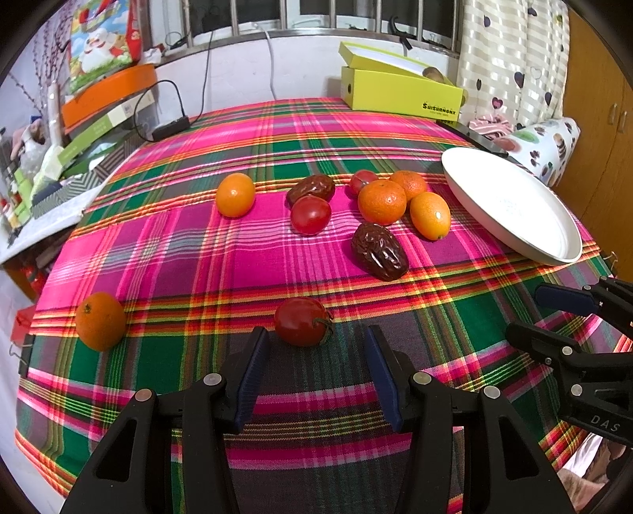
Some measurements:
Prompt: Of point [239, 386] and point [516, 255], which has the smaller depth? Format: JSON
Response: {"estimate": "point [239, 386]"}

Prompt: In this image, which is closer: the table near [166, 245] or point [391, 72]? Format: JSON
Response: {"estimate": "table near [166, 245]"}

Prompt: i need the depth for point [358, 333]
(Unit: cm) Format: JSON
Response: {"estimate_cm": 12.8}

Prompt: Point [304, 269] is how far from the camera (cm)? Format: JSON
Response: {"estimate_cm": 15.7}

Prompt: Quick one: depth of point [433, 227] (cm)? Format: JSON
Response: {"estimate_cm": 15.9}

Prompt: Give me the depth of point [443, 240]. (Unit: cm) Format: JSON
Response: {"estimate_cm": 17.3}

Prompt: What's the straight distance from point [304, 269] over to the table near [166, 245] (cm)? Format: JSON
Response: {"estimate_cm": 11.9}

